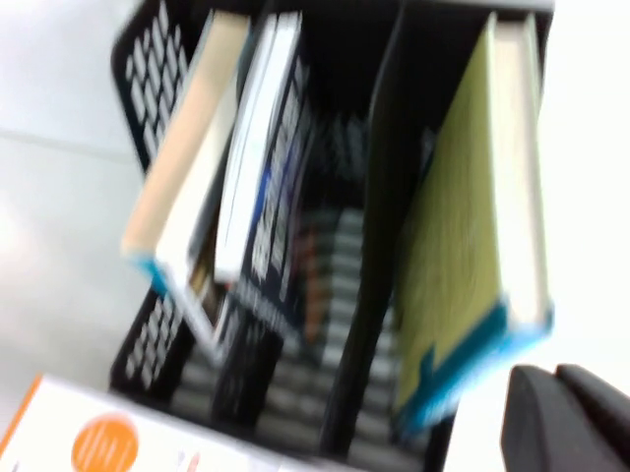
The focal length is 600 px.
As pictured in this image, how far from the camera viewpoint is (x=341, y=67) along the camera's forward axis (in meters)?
0.417

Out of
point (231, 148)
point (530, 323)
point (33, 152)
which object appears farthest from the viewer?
point (33, 152)

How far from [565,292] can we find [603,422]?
480mm

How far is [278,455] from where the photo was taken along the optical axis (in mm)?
437

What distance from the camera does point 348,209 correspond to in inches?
22.73

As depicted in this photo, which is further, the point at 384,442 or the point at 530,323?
the point at 384,442

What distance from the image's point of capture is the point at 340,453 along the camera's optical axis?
43.2 cm

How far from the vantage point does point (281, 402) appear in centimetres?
50.6

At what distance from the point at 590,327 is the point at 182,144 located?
1.251ft

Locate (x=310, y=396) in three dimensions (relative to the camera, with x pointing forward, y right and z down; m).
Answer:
(0.505, -0.001, 0.125)

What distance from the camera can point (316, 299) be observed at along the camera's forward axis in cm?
53.8

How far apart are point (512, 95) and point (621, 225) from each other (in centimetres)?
28.8

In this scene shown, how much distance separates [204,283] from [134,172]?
30.9 cm

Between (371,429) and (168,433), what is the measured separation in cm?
16.0

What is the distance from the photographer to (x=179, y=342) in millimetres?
522

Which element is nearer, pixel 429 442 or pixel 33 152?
pixel 429 442

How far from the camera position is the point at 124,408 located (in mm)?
464

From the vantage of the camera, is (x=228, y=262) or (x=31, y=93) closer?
(x=228, y=262)

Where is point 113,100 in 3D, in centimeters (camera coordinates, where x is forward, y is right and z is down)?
(57.7, -19.0, -14.2)

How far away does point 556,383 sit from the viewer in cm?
10.5

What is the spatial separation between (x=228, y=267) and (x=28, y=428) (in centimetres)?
26.2

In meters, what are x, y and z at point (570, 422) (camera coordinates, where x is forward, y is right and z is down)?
(0.092, 0.039, 0.026)

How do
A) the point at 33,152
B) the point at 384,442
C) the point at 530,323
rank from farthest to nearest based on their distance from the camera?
the point at 33,152
the point at 384,442
the point at 530,323
